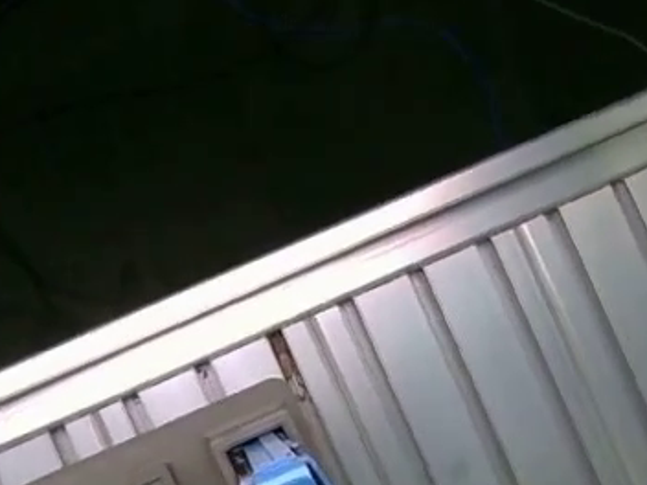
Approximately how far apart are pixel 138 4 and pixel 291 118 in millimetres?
315

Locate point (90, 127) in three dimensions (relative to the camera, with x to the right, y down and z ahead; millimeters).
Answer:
(-381, -189, 1185)

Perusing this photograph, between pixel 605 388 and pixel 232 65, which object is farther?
pixel 232 65

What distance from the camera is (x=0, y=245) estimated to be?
113.3cm

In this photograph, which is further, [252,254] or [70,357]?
[252,254]

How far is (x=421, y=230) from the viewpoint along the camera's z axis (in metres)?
0.388

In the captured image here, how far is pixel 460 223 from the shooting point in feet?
1.279

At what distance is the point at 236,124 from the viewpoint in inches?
48.35

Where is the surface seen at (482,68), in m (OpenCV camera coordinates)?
(0.267, -0.292, 1.321)

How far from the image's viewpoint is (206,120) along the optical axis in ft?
4.003

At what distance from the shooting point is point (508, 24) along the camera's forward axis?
52.78 inches

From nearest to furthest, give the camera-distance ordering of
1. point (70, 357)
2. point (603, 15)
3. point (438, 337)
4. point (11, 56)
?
point (70, 357) → point (438, 337) → point (11, 56) → point (603, 15)

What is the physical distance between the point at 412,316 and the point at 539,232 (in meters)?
0.081

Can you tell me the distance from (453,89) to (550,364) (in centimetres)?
98.1

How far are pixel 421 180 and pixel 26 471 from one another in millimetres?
1012

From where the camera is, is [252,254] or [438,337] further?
[252,254]

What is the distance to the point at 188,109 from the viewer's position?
1217 millimetres

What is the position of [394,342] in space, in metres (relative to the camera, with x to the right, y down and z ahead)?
(0.035, 0.051, 0.374)

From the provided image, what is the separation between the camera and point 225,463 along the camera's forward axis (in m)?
0.329

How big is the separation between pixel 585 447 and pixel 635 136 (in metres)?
0.166

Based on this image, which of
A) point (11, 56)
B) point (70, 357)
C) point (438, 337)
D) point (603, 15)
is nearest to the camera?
point (70, 357)

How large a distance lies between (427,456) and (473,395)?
0.129ft

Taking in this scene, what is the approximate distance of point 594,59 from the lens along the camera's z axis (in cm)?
135.9
